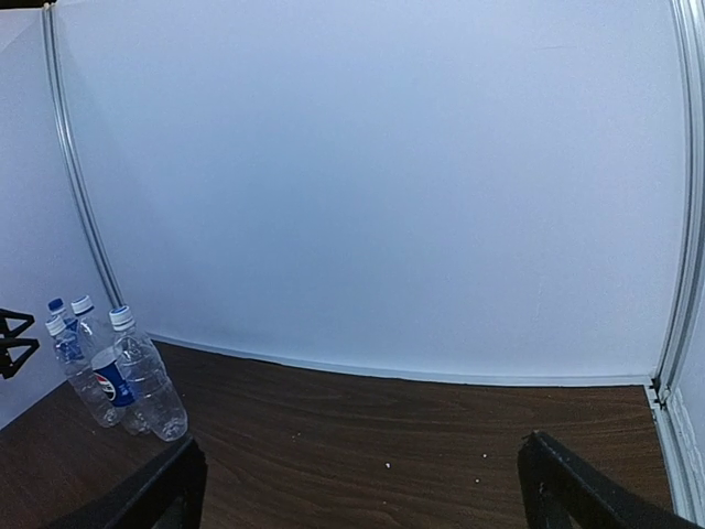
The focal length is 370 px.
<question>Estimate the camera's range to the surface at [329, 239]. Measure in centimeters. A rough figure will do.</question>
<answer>From the viewpoint of this photo, the surface at [329, 239] is 54 cm away.</answer>
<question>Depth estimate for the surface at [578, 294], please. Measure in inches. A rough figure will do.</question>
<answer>The distance from the camera to the surface at [578, 294] is 17 in.</answer>
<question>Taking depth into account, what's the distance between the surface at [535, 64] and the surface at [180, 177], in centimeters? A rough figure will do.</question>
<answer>The distance from the surface at [535, 64] to the surface at [180, 177] is 59 cm.</answer>
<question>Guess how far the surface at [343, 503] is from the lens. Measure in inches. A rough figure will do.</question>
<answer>The camera sees the surface at [343, 503] at a depth of 14 in.</answer>
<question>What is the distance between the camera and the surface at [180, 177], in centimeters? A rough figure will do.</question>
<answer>From the viewpoint of this photo, the surface at [180, 177] is 61 cm away.</answer>
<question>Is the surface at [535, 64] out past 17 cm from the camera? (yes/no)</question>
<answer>Yes.</answer>
